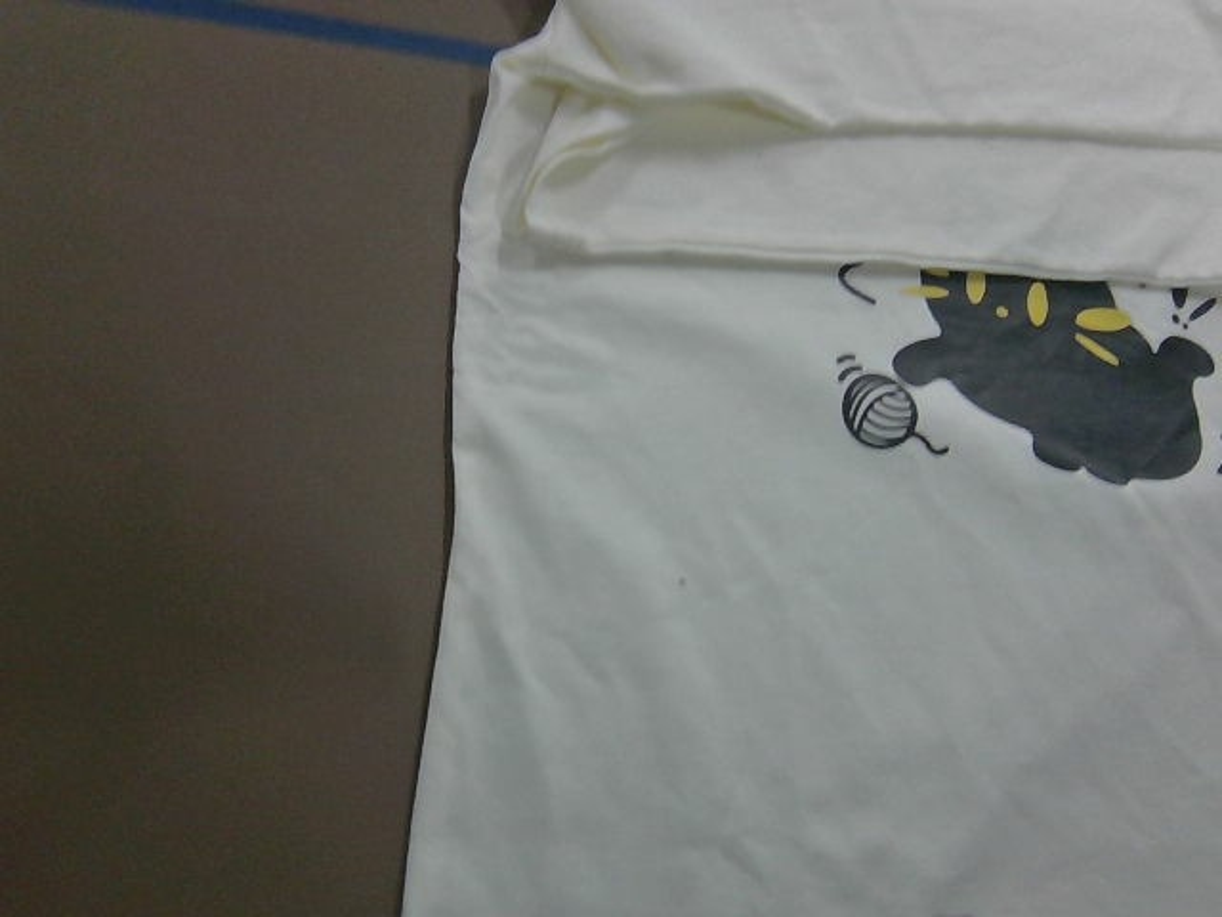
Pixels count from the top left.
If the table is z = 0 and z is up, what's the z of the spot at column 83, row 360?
0.0 in.
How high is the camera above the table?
10.7 in.
